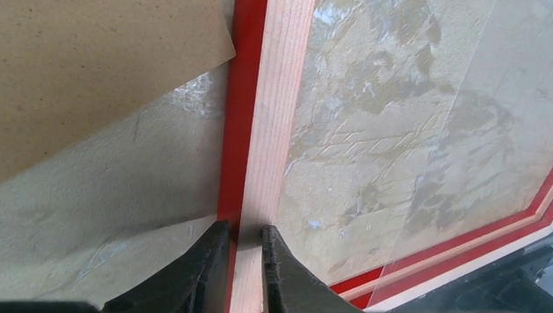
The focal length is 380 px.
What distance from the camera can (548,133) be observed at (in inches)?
11.45

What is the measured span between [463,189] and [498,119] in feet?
0.173

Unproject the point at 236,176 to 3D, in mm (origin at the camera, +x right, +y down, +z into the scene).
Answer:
(-15, 8, 139)

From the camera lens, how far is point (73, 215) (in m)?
0.125

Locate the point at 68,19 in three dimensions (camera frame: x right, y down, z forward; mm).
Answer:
(-53, -35, 96)

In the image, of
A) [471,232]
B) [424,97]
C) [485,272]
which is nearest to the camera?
[424,97]

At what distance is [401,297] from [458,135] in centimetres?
13.5

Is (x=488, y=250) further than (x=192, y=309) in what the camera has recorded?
Yes

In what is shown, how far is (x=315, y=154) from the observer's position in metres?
0.171

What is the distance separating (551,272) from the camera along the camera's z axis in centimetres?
53.7

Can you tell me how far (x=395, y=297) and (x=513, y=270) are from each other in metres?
0.216

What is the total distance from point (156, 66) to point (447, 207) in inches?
8.90

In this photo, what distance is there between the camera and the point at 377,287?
26.3cm

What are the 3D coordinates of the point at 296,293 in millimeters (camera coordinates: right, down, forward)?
(4, 29, 80)

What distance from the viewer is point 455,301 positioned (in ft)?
1.249

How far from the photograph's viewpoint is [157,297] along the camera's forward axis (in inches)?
2.97

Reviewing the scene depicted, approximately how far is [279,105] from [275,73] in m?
0.012

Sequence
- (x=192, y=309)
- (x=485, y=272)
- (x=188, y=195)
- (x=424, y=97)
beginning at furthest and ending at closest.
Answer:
(x=485, y=272), (x=424, y=97), (x=188, y=195), (x=192, y=309)

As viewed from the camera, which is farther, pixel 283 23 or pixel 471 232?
pixel 471 232

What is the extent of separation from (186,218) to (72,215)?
0.042 m

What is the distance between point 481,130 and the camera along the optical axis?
0.237m

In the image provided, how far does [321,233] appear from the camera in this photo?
20.5cm

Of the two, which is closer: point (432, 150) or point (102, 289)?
point (102, 289)
